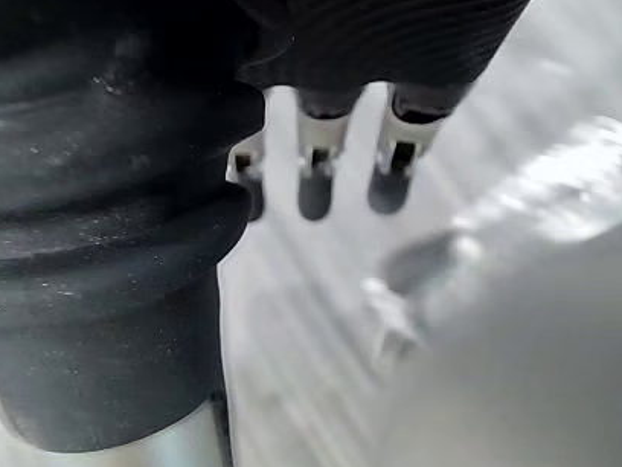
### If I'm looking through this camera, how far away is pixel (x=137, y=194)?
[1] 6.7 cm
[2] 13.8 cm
[1]

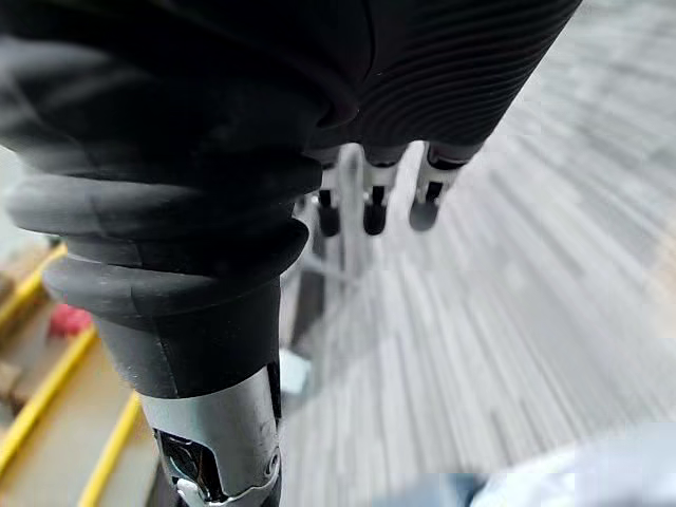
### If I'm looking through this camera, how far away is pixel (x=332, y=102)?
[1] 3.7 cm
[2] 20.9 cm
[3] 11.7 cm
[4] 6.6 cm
[4]

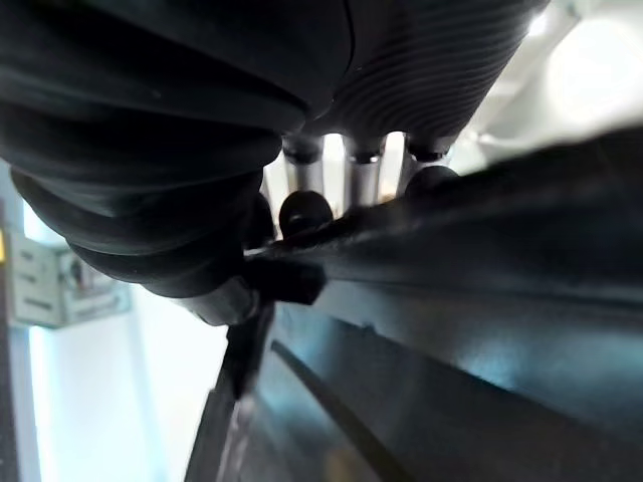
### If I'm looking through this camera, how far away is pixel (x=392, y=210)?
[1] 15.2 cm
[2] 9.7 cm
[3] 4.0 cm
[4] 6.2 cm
[4]

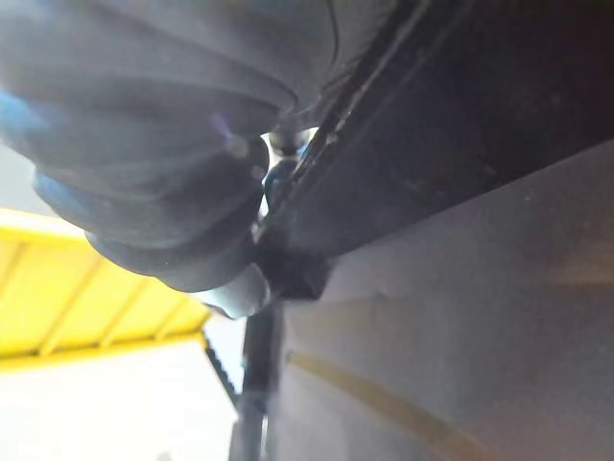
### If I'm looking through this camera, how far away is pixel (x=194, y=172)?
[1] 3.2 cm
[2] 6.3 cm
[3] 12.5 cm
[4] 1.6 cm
[2]

